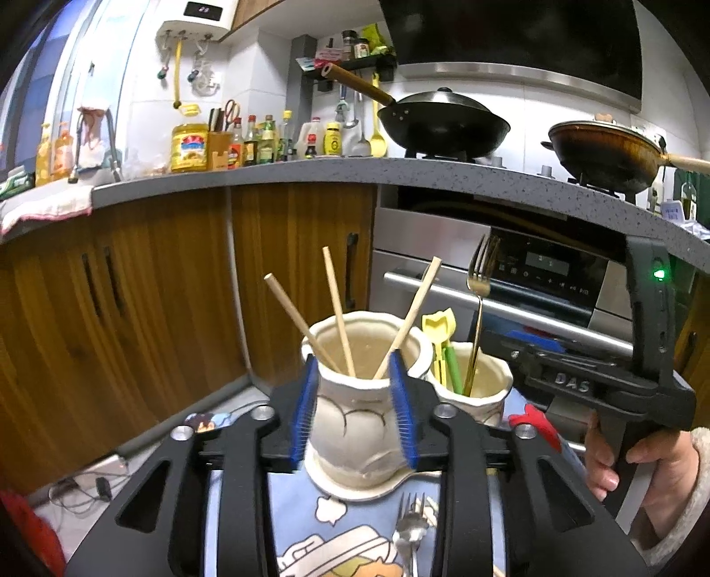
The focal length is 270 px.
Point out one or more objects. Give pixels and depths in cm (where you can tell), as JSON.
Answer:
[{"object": "blue cartoon-printed cloth", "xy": [306, 515], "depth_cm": 17.9}, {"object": "silver fork", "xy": [410, 528]}]

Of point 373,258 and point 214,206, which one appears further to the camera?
point 214,206

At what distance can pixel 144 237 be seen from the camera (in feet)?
1.688

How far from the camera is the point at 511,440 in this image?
6.2 centimetres

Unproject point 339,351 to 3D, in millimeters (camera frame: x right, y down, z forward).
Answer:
(-12, 43, 199)

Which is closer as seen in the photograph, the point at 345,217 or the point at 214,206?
the point at 345,217

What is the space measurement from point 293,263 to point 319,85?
3.175 ft

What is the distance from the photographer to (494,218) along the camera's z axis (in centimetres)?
46.0

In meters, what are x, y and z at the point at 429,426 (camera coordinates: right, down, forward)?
(0.022, 0.040, 0.074)

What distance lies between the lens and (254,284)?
0.740 m

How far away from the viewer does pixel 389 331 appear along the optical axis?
0.203 metres

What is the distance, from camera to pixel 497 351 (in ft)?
0.594

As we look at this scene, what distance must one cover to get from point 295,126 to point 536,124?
0.977 metres

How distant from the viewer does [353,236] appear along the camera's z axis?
489 mm

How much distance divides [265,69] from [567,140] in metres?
1.197

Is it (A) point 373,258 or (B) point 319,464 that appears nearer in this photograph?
(B) point 319,464

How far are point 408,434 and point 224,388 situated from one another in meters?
0.960

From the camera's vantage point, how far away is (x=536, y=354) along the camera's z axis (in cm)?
13.4
